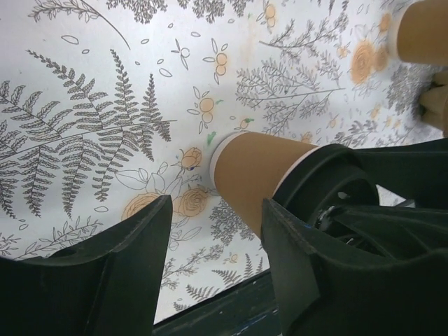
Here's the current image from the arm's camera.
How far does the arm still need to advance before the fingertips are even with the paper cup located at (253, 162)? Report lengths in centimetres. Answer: Approximately 4.0 centimetres.
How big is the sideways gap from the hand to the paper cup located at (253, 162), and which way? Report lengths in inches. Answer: Right 1.0 inches.
